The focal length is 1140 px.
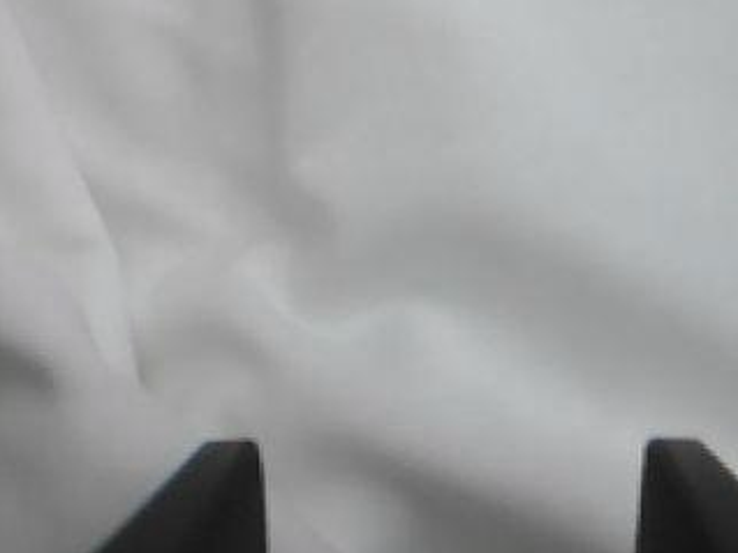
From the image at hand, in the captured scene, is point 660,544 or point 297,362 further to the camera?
point 297,362

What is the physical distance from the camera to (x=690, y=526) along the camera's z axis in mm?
98

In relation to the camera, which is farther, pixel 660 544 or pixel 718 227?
pixel 718 227

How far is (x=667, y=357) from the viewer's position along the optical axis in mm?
192

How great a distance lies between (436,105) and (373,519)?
0.068 meters

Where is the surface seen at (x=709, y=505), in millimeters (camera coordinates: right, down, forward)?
(30, 20, 99)

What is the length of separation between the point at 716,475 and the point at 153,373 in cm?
9.9

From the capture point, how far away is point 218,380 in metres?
0.178

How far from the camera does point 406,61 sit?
0.190 m

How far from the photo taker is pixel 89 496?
16.3 cm

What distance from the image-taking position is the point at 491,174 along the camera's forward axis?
188 millimetres

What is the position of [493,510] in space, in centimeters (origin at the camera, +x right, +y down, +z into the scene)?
(1.9, 3.6, 17.8)

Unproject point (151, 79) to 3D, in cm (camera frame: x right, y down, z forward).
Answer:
(-3.6, -3.3, 19.3)

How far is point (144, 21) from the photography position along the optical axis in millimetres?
194

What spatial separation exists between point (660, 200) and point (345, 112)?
5.6 centimetres

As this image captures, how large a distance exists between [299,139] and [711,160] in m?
0.073

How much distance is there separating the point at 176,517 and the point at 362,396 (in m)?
0.078

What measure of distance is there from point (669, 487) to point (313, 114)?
0.103 meters

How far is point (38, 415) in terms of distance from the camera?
16.6 cm

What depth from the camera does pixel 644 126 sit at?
0.199m
